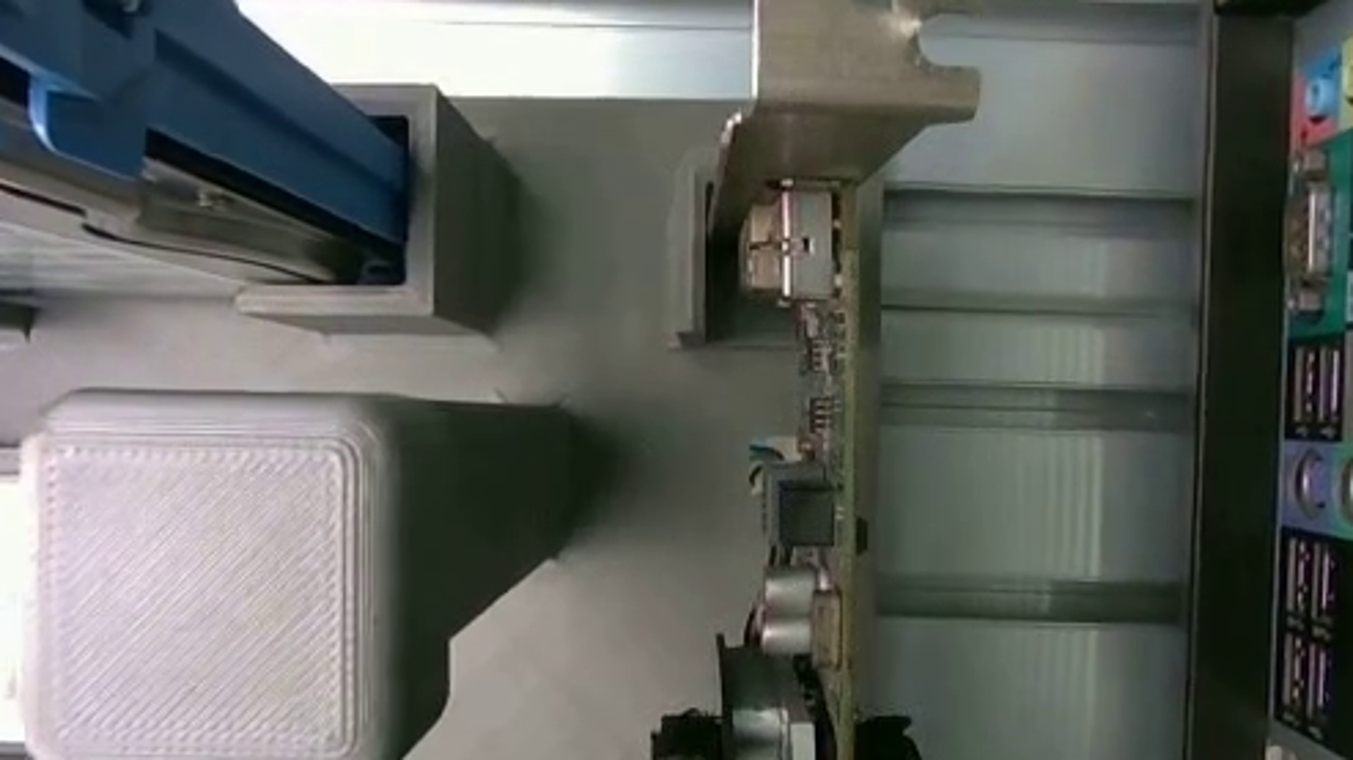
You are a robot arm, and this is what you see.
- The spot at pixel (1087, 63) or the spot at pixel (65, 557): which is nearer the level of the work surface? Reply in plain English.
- Of the spot at pixel (1087, 63) and the spot at pixel (65, 557), the spot at pixel (1087, 63) is lower.
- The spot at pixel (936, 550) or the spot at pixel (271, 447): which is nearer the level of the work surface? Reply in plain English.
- Of the spot at pixel (936, 550) and the spot at pixel (271, 447), the spot at pixel (936, 550) is lower.
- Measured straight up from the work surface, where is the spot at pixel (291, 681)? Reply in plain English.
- Measured up from the work surface, the spot at pixel (291, 681) is at 5.6 inches.
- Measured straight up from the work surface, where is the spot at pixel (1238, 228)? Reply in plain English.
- The spot at pixel (1238, 228) is 0.7 inches above the work surface.
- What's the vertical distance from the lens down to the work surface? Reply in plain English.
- The camera is 8.6 inches above the work surface.
